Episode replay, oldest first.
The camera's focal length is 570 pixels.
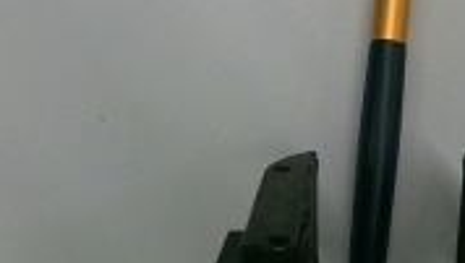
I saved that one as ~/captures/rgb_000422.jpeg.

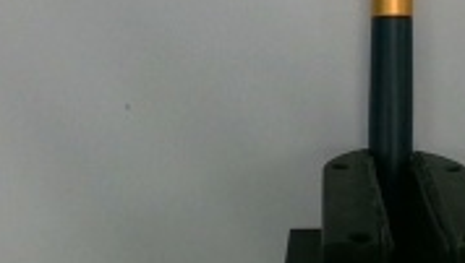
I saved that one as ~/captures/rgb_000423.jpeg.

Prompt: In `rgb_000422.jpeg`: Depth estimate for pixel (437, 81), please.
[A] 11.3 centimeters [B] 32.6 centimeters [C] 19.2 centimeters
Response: [A]

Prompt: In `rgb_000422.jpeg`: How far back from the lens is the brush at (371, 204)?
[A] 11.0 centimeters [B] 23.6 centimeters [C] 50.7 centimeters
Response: [A]

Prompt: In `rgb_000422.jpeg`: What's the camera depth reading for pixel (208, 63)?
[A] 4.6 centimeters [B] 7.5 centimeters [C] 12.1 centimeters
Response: [C]

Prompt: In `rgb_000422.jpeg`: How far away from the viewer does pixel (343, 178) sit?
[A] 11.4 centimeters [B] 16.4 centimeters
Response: [A]

